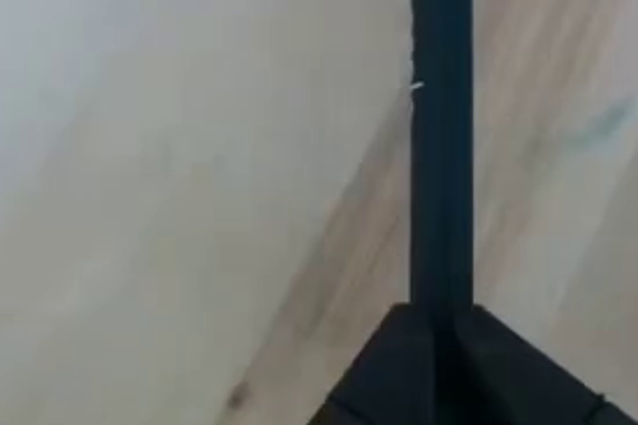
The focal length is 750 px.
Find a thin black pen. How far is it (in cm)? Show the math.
Pixel: (439, 24)
Edges: (414, 63), (472, 63)
Size in the image = 472 - 414 = 58 px
Real size ≈ 1.0 cm
Distance from the camera = focal length × real size / size in the image = 750 × 1.0 / 58 = 12.9 cm
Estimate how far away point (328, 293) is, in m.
0.137
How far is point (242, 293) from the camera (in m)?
0.134
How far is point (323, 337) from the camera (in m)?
0.136
